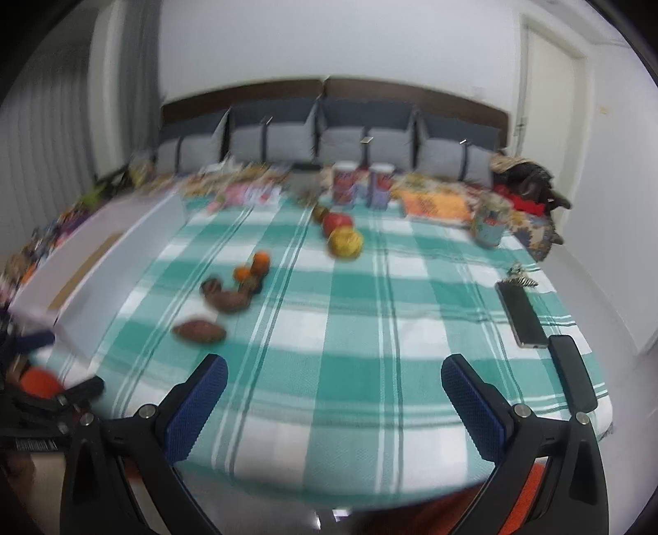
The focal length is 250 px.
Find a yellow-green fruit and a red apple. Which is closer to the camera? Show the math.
Yellow-green fruit: at (346, 242), depth ≈ 45.4 cm
Red apple: at (334, 219), depth ≈ 50.7 cm
Comparison: 45.4 < 50.7
Closer: yellow-green fruit
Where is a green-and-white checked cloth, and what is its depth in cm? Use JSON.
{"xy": [334, 409], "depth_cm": 25.8}
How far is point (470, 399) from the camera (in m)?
0.078
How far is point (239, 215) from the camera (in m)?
0.633
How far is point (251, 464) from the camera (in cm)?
20.0
